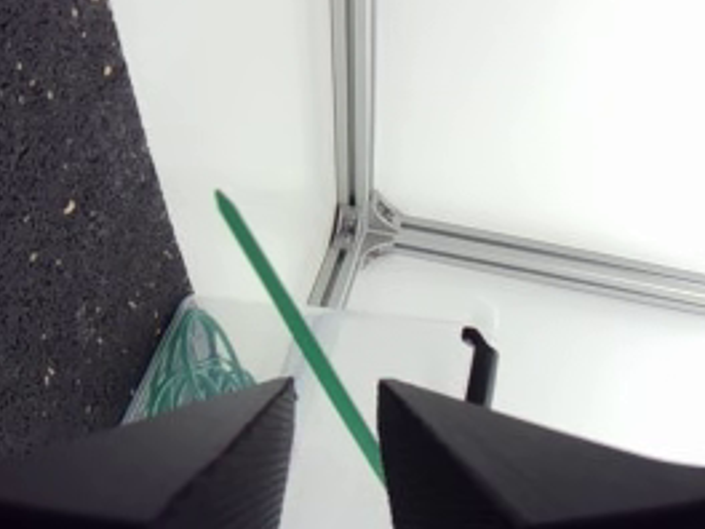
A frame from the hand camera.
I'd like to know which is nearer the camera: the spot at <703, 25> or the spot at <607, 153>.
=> the spot at <703, 25>
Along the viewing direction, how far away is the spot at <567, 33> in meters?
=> about 0.569 meters
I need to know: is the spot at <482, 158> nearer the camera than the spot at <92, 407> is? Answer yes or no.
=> no
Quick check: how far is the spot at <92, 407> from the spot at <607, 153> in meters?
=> about 0.617 meters
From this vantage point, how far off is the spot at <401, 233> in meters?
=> about 0.818 meters
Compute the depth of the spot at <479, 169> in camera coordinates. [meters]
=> about 0.740 meters
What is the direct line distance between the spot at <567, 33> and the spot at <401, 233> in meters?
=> about 0.353 meters
